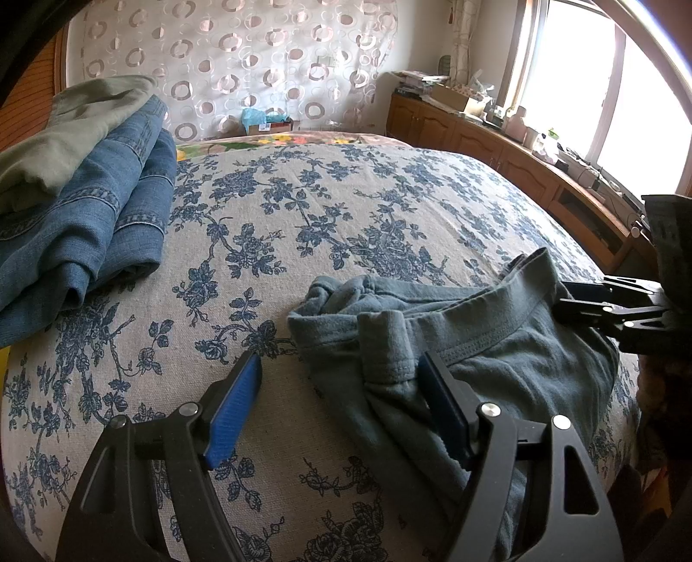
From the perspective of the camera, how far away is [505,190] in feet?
1.12

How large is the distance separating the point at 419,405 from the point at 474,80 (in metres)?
2.16

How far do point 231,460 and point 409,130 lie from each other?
6.885 ft

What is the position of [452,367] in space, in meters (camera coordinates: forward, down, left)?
(0.121, 0.037, -0.056)

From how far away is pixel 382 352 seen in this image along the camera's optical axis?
0.343 feet

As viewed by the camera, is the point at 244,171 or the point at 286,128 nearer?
the point at 244,171

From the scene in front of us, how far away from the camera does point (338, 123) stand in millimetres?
1698

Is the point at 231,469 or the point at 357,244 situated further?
the point at 357,244

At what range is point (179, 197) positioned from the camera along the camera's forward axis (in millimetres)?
211

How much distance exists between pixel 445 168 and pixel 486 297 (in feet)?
0.93

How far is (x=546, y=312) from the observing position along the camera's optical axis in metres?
0.16

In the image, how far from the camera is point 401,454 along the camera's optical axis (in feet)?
0.30

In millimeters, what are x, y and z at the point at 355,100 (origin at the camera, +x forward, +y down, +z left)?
(1600, -1400, -120)

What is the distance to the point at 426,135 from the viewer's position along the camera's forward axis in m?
1.56

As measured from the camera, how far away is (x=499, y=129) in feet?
4.17

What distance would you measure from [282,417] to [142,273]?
12.9 centimetres

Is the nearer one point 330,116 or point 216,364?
point 216,364

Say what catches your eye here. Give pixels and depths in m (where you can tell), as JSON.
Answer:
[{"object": "wooden cabinet", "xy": [519, 173], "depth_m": 1.065}, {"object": "olive garment", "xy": [74, 121]}, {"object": "flowered bed", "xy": [346, 208], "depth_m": 0.224}, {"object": "small box", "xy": [268, 127], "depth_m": 1.378}]
